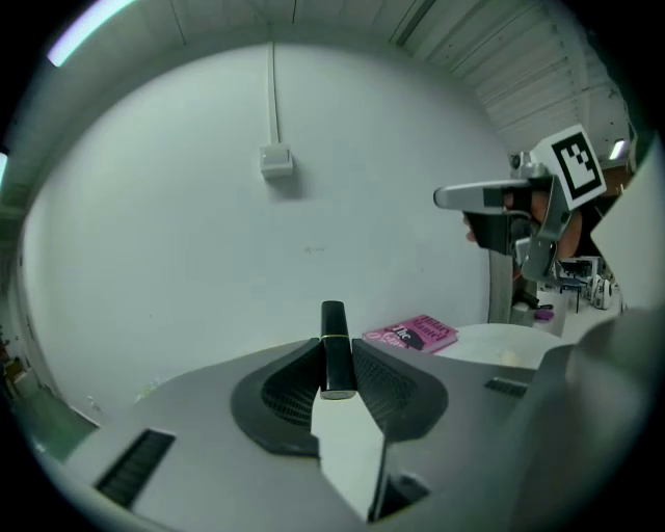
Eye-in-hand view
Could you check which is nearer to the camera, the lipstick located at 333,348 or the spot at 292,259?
lipstick located at 333,348

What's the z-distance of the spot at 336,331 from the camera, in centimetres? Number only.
12

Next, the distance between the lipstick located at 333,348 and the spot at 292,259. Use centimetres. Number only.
34

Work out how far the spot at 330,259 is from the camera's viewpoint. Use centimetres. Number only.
44

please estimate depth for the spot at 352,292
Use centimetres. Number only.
46

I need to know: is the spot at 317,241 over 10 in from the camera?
yes

